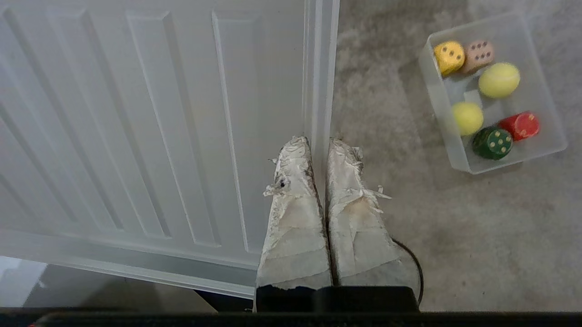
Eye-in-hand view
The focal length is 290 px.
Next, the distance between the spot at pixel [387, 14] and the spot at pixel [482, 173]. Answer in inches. 14.8 inches
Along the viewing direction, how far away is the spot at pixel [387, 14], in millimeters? 602 millimeters
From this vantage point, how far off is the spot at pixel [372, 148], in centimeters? 58.7 centimeters
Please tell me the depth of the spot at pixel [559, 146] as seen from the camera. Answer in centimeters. 50.2 centimeters
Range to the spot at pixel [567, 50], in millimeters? 579 millimeters
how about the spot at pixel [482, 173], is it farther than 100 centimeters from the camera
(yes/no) no
